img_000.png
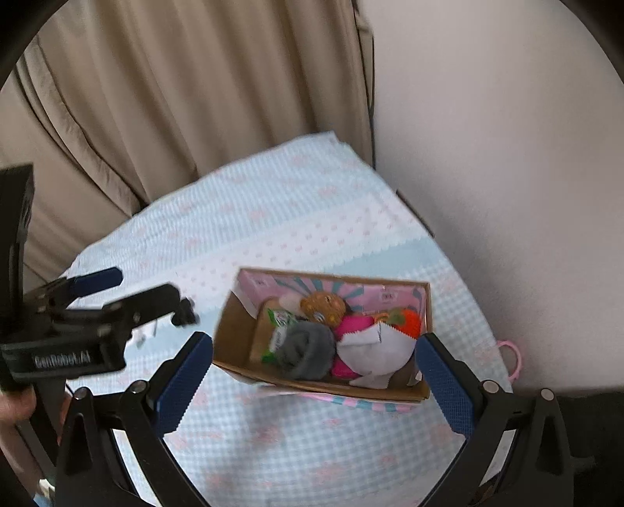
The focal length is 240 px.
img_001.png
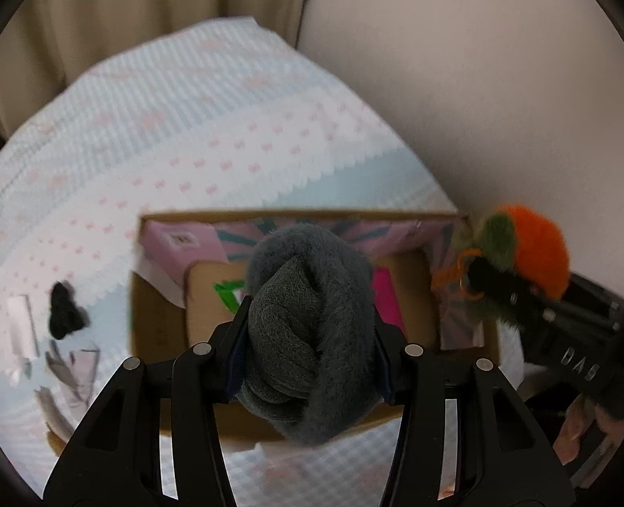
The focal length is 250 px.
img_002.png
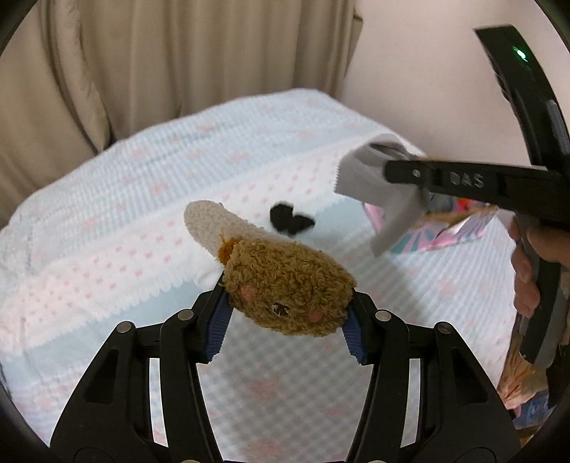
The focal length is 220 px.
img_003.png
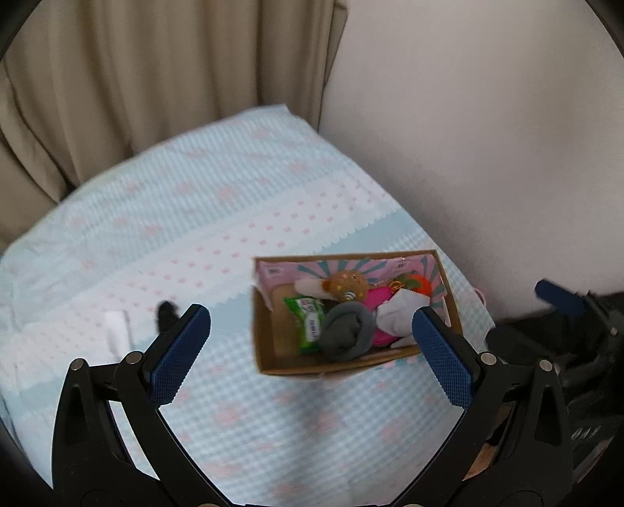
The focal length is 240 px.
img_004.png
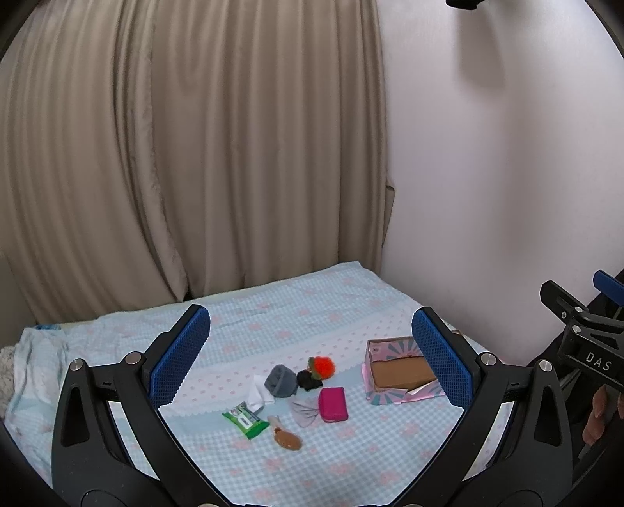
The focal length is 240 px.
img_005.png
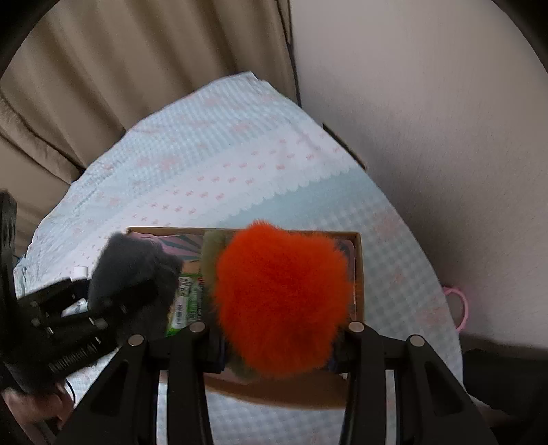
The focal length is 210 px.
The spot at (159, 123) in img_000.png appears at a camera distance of 61.9 cm.
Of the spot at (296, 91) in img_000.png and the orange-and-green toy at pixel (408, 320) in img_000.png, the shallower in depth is the orange-and-green toy at pixel (408, 320) in img_000.png.
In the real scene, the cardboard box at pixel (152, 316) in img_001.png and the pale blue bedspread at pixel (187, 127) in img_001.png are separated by 25.2 cm, point to point.
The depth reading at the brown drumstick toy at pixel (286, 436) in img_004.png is 44.8 cm.
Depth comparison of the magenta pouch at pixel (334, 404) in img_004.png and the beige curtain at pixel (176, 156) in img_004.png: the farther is the beige curtain.
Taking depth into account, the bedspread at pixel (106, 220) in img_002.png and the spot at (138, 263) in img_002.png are 14.7 cm apart.
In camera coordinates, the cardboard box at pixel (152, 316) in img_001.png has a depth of 16.9 cm.
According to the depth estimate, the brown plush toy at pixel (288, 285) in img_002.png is 9.0 cm from the camera.
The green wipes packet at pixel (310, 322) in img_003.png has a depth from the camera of 36.6 cm.
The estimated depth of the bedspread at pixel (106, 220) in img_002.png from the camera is 34.5 cm.
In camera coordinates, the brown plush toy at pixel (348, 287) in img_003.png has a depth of 37.9 cm.
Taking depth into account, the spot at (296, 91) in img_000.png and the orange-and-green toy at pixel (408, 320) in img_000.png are 81.6 cm apart.
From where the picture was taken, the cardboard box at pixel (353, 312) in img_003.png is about 34.8 cm away.
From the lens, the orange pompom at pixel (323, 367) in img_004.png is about 63.4 cm away.
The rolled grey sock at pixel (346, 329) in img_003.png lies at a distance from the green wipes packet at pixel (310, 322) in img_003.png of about 5.9 cm.
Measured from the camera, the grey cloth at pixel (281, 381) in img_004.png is 57.3 cm away.
